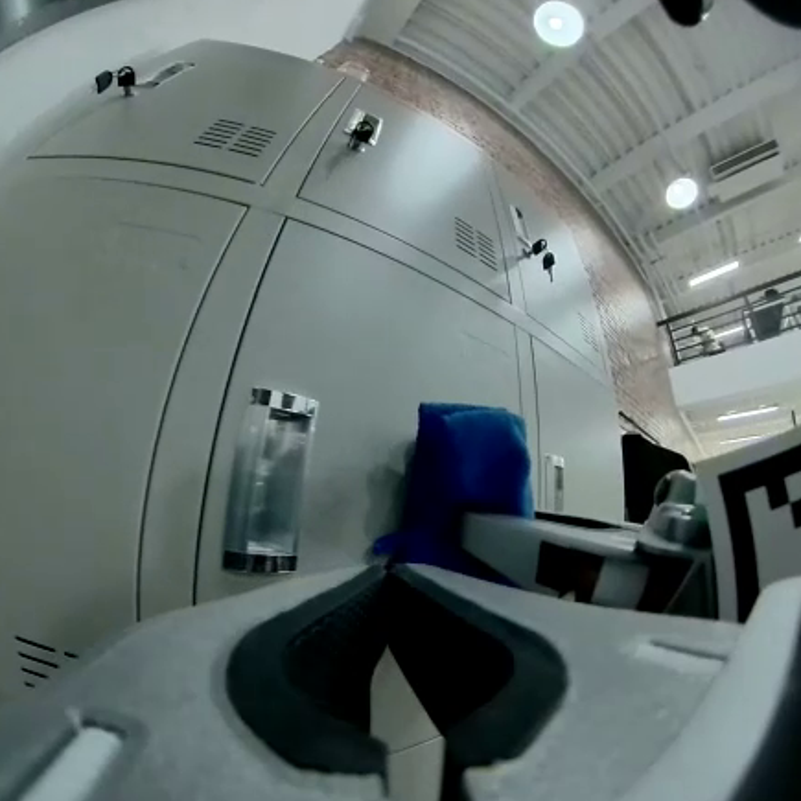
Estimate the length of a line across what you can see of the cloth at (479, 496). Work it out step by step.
True size: about 7.9 cm
Endpoints: (407, 472), (532, 514)
Size in pixels = sqrt((532 - 407)^2 + (514 - 472)^2) = 132 px
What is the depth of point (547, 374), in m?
0.313
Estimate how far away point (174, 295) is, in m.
0.136
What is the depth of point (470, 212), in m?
0.307
